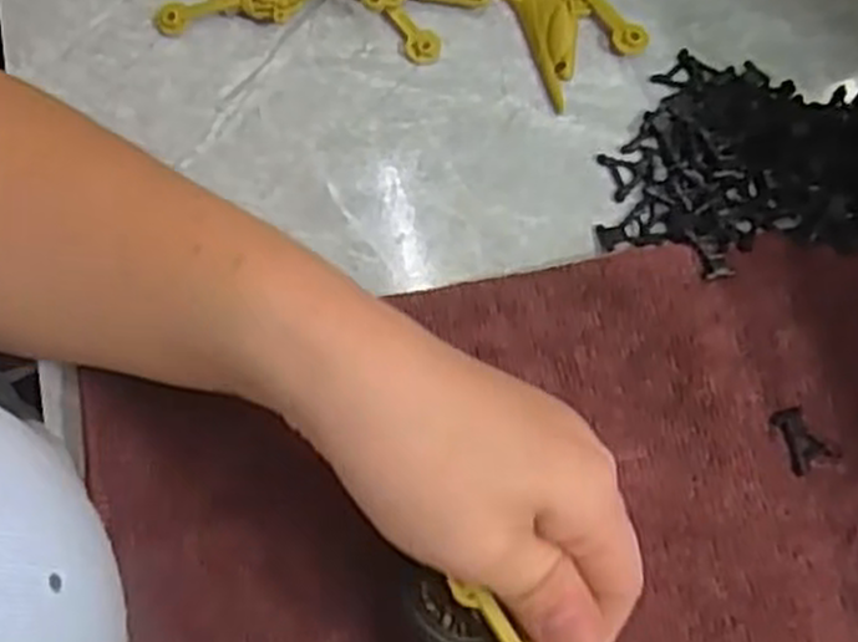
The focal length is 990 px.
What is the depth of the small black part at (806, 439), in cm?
33.7
